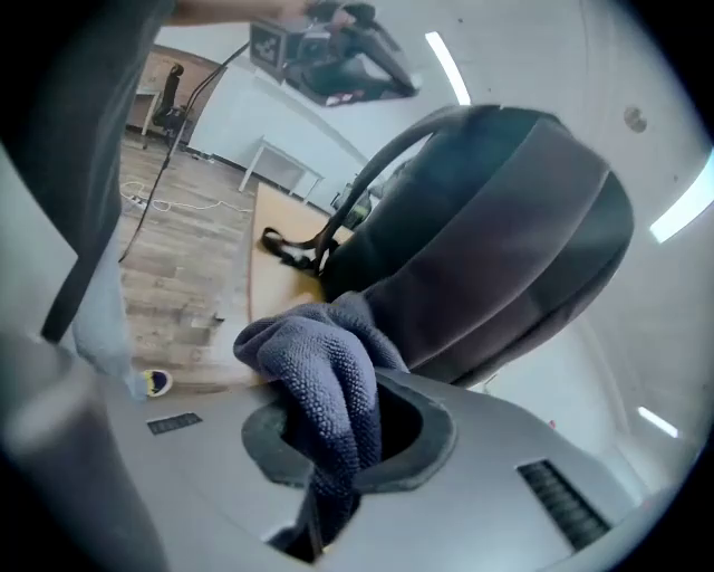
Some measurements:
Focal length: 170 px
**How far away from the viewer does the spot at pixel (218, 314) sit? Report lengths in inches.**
Around 30.9 in.

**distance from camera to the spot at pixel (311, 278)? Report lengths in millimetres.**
The camera is 338 mm from the spot at pixel (311, 278).

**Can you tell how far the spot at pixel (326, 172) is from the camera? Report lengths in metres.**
Roughly 3.030 m from the viewpoint.

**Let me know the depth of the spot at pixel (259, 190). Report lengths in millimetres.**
Its depth is about 463 mm.

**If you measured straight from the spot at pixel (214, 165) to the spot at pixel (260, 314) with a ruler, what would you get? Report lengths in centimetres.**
approx 324.2 cm

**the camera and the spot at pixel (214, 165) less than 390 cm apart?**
yes

